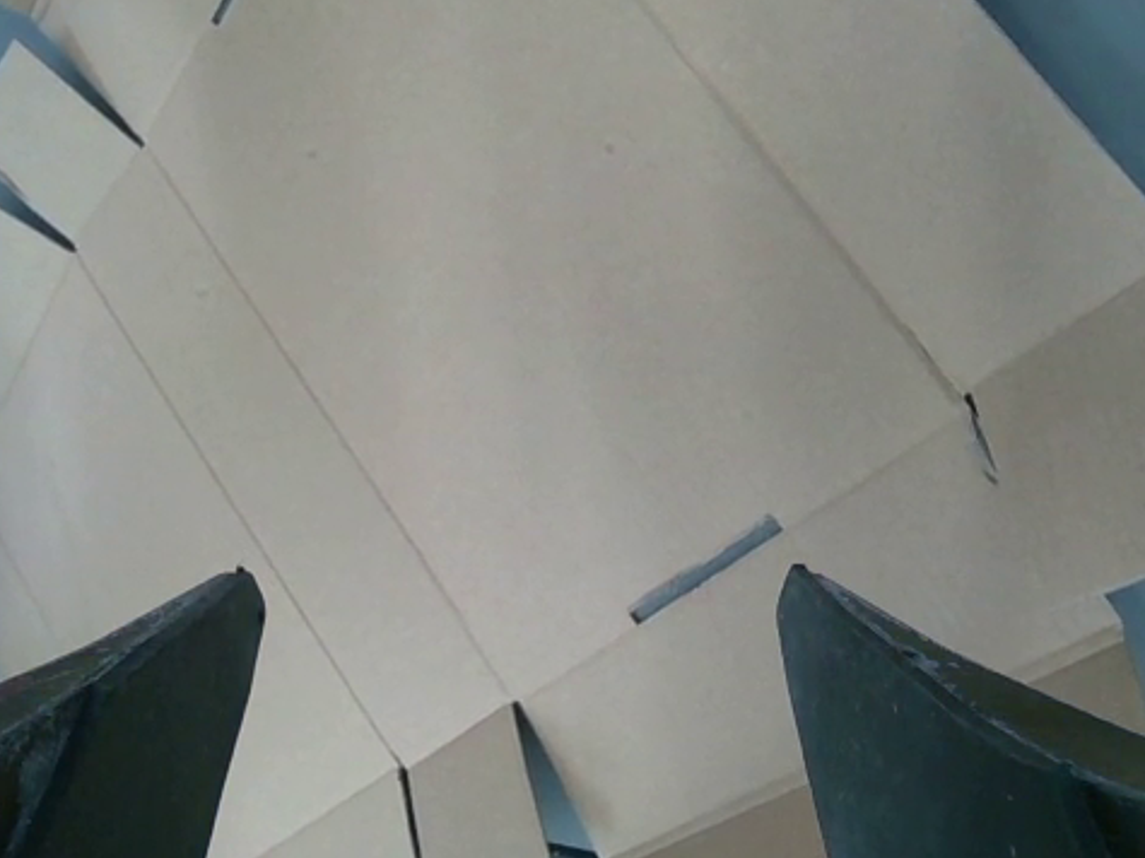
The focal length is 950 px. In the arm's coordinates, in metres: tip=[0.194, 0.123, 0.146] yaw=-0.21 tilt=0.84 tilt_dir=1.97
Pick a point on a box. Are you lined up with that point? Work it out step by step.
Box: at (572, 230)
Spot straight below the gripper: (788, 448)
Offset right in the picture ≈ -0.069 m
Offset up in the picture ≈ 0.059 m
Picture right, in the arm's axes = (cos(yaw), sin(yaw)) = (cos(-0.21), sin(-0.21)) = (0.978, -0.208)
Picture up, in the arm's axes = (-sin(yaw), cos(yaw)) = (0.208, 0.978)
Move = offset right × picture right + offset up × picture up = -0.069 × (0.978, -0.208) + 0.059 × (0.208, 0.978) = (-0.055, 0.072) m
Target = tip + move = (0.194, 0.123) + (-0.055, 0.072) = (0.139, 0.195) m
Distance to move = √((-0.055)² + 0.072²) = 0.091 m
Lined up (within 0.02 m)? 0.091 ≥ 0.02, so no
